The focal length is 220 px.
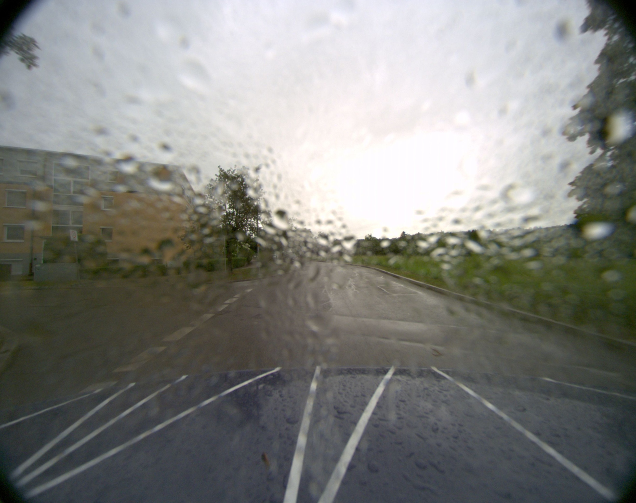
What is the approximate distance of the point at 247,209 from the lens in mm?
13740

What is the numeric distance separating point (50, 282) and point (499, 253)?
95.2 metres

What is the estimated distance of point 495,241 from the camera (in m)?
64.5

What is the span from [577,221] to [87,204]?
29.6 metres

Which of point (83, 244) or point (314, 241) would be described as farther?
point (314, 241)

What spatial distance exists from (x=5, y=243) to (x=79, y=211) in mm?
4892

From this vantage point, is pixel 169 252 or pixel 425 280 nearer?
pixel 425 280

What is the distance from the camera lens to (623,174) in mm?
4346

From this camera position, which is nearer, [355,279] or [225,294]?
[225,294]

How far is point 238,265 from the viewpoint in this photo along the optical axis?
2402 cm

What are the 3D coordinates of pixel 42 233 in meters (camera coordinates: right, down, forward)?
(-22.25, -1.62, 17.95)

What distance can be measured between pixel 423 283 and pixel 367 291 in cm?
276

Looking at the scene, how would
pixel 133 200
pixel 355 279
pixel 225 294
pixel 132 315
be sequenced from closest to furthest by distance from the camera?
pixel 132 315, pixel 225 294, pixel 355 279, pixel 133 200

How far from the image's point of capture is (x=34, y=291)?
36.4 ft

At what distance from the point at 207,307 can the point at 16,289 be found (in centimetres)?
1206

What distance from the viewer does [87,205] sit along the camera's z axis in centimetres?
1899

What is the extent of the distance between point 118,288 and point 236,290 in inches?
272

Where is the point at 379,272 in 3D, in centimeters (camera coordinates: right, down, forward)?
(405, 127, 1503)

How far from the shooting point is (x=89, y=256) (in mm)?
15352

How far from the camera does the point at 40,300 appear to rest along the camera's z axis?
8.52m

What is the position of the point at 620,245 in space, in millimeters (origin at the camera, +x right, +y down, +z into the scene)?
(4839, -134, 3582)

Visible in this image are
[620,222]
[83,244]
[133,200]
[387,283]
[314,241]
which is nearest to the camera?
[620,222]

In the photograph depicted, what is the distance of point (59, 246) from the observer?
49.0 ft
